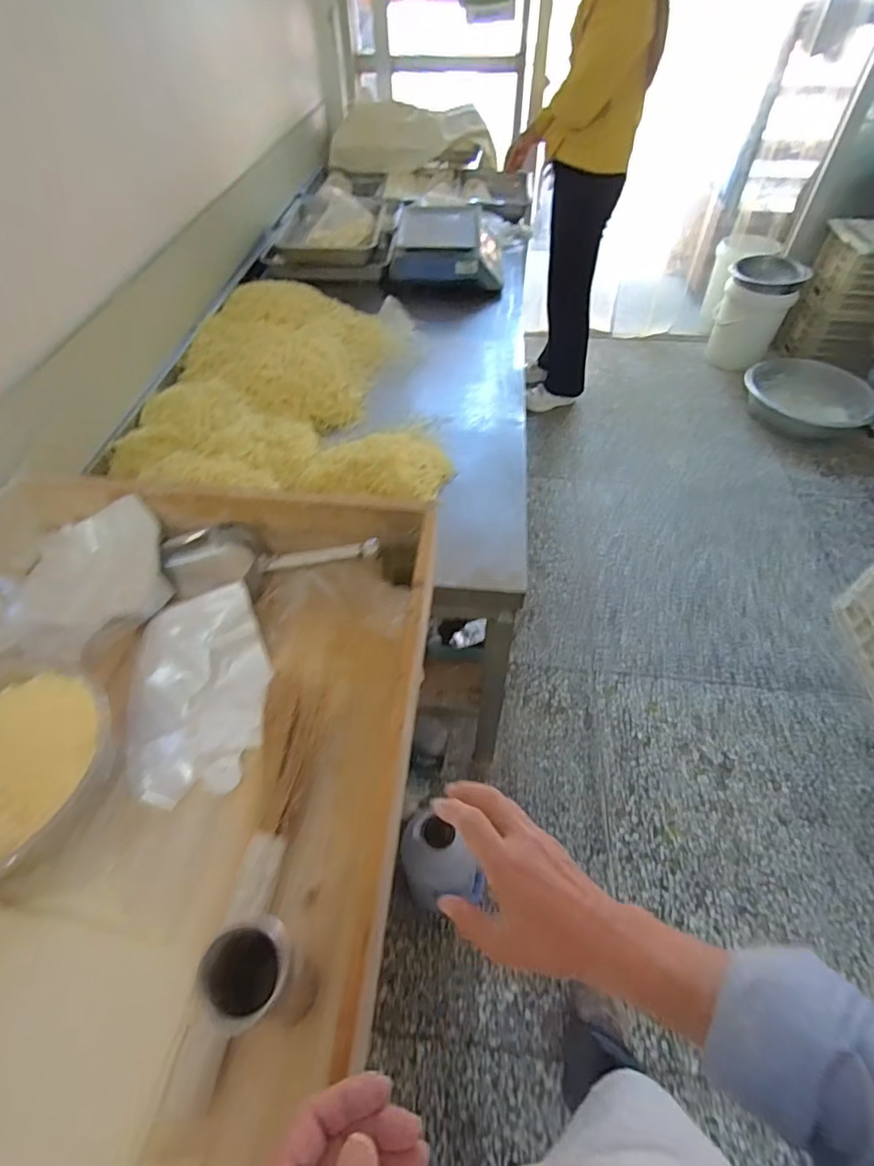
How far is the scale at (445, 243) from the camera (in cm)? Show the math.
Edge pixels: (389, 256), (501, 256)
Actual span ≈ 33.9 cm
Apparent span = 501 - 389 = 112 px
Focal length ≈ 540 px
Depth = focal length * actual span / apparent span = 540 * 33.9 / 112 = 163.4 cm
